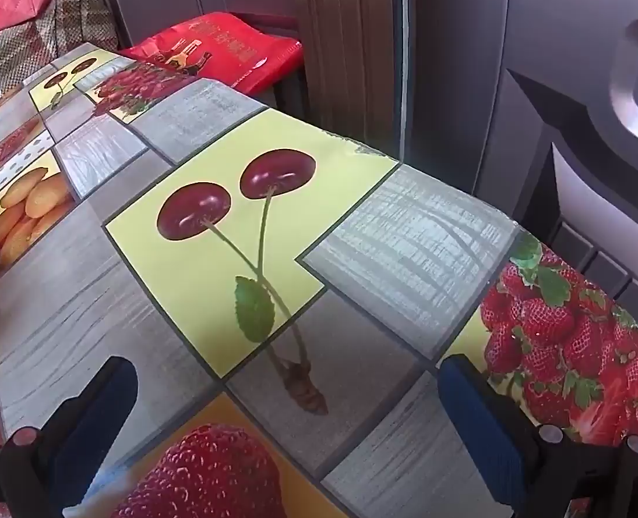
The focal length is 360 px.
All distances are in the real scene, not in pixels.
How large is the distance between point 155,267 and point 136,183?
0.07 m

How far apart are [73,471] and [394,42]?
316 millimetres

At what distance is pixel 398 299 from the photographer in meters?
0.13

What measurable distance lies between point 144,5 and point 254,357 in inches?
29.88

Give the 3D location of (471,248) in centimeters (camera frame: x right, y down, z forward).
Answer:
(6.3, -0.4, 13.8)

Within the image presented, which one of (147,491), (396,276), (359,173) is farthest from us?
(359,173)

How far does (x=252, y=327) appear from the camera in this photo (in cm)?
13.0

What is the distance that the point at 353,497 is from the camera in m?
0.09

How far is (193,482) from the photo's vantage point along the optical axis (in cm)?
9.7

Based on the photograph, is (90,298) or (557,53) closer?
(90,298)

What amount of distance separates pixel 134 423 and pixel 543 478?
0.421 ft

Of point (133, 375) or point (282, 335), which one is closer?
point (133, 375)

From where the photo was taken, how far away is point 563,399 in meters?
0.10

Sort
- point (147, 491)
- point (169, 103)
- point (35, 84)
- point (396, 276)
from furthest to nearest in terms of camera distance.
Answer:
point (35, 84) > point (169, 103) > point (396, 276) > point (147, 491)

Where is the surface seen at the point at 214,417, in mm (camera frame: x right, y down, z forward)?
(-35, 55, 111)

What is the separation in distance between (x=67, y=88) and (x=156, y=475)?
44.7 cm

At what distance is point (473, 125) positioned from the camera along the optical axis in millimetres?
374

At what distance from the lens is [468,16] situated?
280 mm

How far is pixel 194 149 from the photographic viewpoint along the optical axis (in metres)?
0.20

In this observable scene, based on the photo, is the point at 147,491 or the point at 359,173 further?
the point at 359,173

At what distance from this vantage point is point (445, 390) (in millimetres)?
101

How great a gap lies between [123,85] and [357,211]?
0.950 feet

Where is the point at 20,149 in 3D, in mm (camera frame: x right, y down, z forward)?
(-297, -111, 255)
